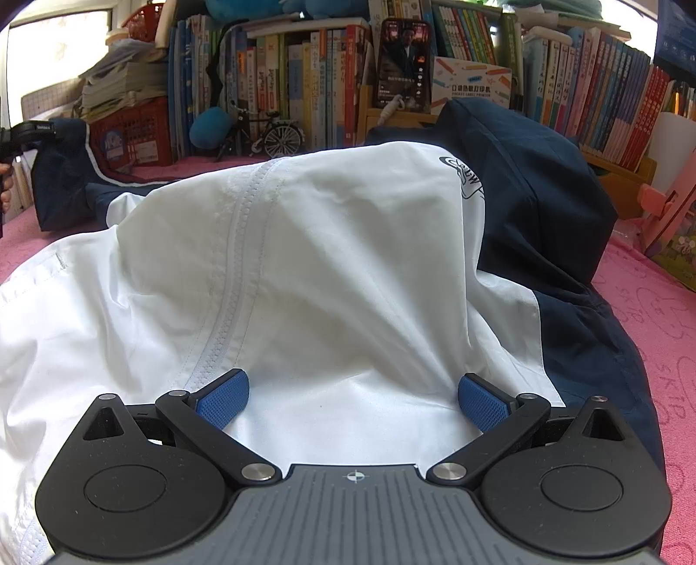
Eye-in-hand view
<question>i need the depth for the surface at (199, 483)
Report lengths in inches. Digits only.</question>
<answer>1.9</answer>
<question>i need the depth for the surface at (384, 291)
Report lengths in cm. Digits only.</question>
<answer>13.4</answer>
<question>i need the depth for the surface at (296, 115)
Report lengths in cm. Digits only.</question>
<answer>48.6</answer>
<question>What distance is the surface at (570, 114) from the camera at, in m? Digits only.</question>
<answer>0.357</answer>
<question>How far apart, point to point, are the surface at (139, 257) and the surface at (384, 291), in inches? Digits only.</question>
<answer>5.0</answer>
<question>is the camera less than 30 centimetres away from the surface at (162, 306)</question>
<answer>yep</answer>
